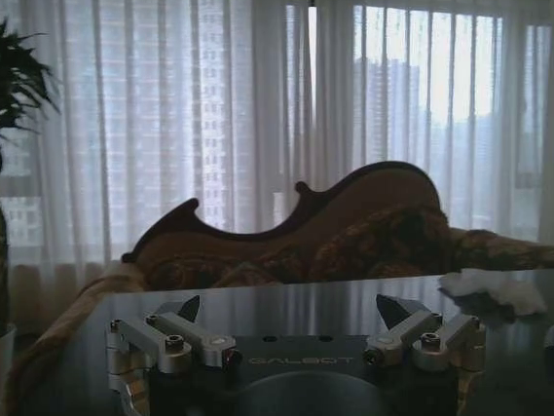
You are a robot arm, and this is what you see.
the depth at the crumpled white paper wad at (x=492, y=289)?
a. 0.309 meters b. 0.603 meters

b

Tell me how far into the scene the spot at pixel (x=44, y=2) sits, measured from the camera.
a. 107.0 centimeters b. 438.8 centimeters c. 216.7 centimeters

c

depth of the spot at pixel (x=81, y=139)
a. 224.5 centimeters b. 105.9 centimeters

a

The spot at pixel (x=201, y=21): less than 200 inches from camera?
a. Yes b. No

a

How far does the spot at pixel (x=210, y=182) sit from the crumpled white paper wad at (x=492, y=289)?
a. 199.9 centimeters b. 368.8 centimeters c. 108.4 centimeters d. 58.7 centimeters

a

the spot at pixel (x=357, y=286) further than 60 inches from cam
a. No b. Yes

a

